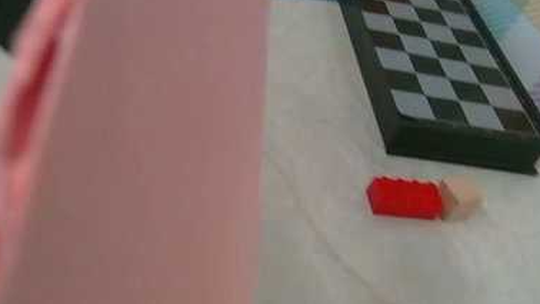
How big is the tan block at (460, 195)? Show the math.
Real span ≈ 4.1 cm
Opposite edges: (458, 177), (464, 219)
Span in pixels = √((464 - 458)² + (219 - 177)²) = 42 px
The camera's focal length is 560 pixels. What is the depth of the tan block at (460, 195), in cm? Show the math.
Distance from the camera = focal length · real span / span in pixels = 560 · 4.1 / 42 = 54.7 cm
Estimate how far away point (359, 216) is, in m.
0.518
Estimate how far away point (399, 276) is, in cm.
48.0
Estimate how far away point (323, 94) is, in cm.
63.2
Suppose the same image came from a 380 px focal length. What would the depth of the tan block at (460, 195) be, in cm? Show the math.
Distance from the camera = focal length · real span / span in pixels = 380 · 4.1 / 42 = 37.1 cm
